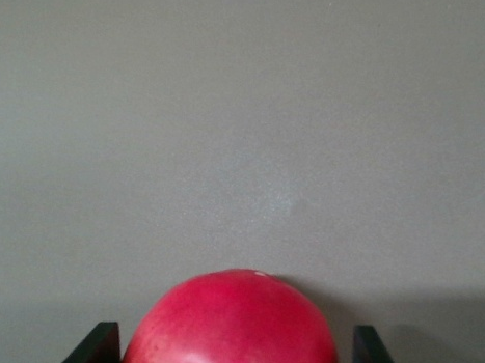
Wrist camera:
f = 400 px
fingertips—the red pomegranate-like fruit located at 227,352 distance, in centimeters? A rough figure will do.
4 cm.
